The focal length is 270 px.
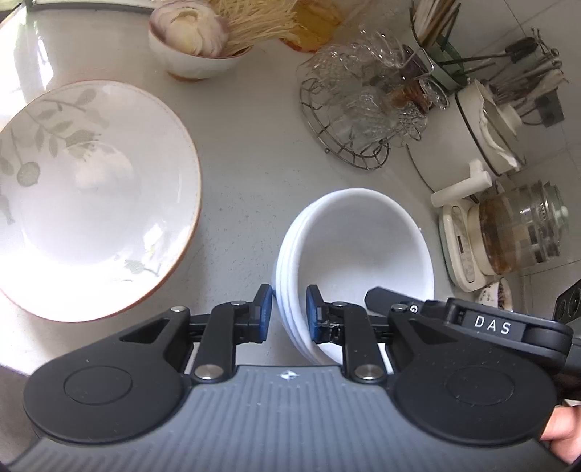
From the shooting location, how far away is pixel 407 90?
9.33 inches

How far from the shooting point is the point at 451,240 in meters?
0.393

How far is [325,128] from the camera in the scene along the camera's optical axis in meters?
0.336

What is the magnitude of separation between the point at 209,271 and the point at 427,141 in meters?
0.407

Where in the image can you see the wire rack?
(349, 145)

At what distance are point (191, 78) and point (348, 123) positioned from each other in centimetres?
19.7

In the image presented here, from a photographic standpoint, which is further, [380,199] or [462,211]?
[462,211]

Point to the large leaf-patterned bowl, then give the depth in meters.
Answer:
(94, 196), 0.179 meters

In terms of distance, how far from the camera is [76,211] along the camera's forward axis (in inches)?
6.61

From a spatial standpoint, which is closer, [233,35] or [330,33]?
[233,35]

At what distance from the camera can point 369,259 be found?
7.94 inches

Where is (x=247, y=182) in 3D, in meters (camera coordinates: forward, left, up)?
(0.268, 0.043, 0.046)

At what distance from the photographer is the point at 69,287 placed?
14.8 cm

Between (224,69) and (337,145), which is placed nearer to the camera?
(224,69)

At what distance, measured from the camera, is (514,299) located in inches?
24.68

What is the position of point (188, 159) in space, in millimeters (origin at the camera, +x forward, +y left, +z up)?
(187, 75, 51)

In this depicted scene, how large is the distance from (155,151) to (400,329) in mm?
204

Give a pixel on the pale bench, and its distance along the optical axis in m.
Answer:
(254, 174), 0.274 m

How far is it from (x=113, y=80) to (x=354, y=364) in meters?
0.324

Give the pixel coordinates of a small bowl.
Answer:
(196, 55)

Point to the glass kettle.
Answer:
(519, 232)

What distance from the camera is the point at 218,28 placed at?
184 millimetres
